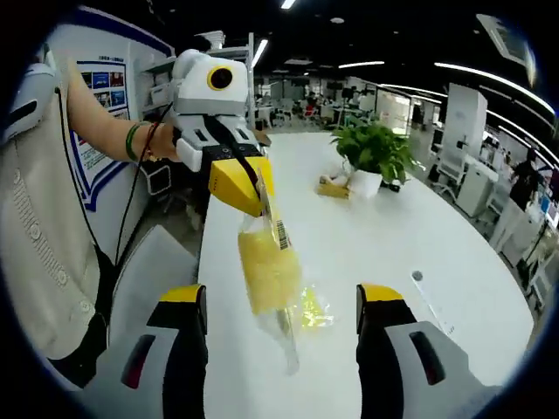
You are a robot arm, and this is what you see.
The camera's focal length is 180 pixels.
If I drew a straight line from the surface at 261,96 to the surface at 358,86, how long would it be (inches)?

Approx. 121 inches

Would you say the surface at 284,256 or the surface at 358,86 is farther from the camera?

The surface at 358,86

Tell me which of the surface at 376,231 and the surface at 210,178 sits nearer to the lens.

The surface at 210,178

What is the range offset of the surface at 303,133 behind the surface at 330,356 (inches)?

Approx. 59 inches

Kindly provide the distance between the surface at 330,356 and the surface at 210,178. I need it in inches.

Approx. 15 inches

